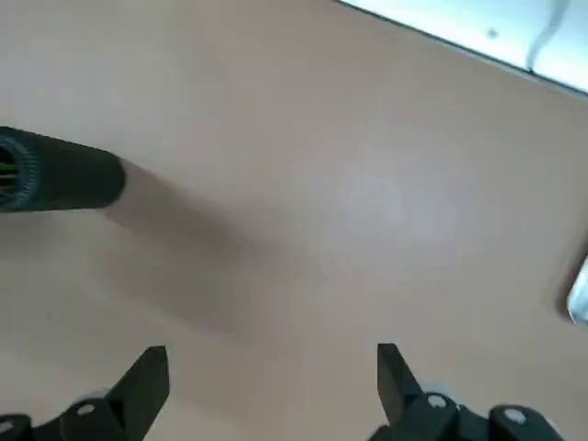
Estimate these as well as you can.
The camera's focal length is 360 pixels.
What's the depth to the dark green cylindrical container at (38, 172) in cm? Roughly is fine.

I'd estimate 39 centimeters.

